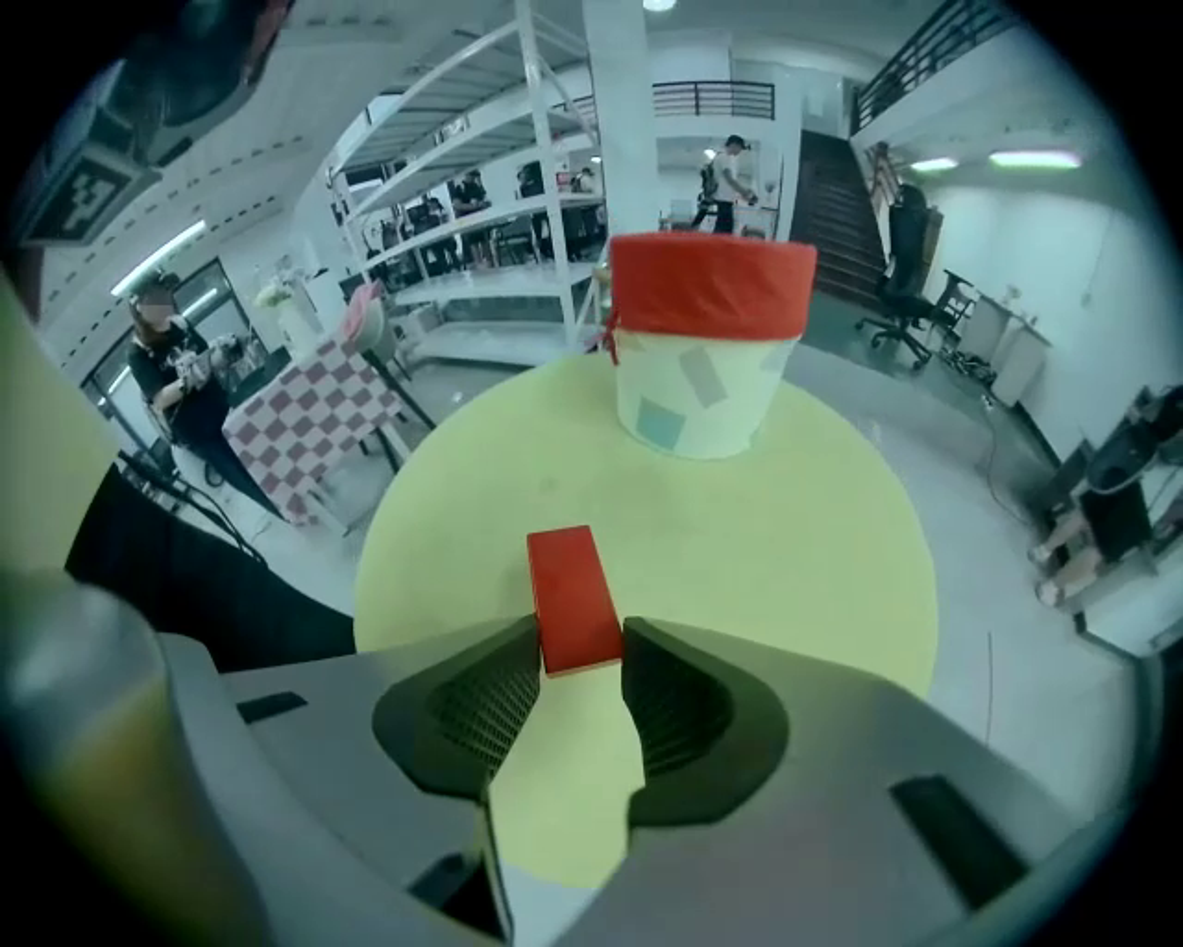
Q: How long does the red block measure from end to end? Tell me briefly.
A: Looks like 6.6 cm.
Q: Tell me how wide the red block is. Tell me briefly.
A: I'd estimate 3.5 cm.
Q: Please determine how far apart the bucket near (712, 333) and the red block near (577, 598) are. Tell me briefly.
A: ~18.3 cm
